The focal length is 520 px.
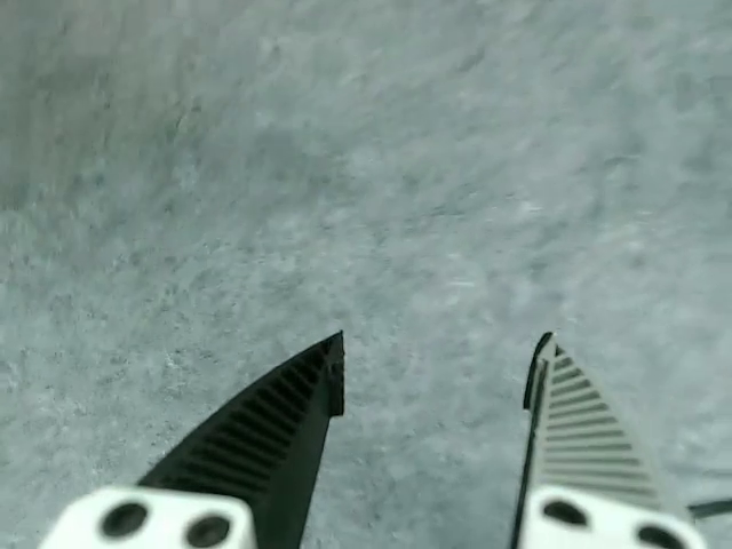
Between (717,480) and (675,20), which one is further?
(717,480)

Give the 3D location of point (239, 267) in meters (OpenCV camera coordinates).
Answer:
(-0.055, -0.004, 0.227)

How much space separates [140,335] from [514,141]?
187 millimetres

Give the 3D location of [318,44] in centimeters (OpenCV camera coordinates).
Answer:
(-1.8, -8.9, 19.9)

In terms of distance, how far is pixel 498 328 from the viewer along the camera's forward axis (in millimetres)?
213

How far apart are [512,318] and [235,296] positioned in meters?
0.120

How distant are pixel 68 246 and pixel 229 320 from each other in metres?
0.083

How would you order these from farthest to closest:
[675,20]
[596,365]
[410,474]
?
[410,474] > [596,365] > [675,20]

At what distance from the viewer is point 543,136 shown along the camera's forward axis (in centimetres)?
19.3

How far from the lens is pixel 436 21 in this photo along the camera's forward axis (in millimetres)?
190

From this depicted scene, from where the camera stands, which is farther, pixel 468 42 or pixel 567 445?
pixel 468 42

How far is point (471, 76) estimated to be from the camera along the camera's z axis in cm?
19.2

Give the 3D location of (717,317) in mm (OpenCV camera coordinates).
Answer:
(134, 16, 197)

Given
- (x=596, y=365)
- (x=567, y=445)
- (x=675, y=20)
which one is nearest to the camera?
(x=567, y=445)

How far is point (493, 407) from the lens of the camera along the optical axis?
222 mm

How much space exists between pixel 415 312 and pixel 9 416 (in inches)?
8.75

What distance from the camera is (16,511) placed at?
0.287 metres

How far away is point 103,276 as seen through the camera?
0.788ft

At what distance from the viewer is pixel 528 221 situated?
0.201 meters

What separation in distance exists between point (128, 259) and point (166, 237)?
22mm

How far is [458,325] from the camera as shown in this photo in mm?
216

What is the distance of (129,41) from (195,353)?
0.136m

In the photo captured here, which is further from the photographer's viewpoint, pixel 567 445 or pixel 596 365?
pixel 596 365
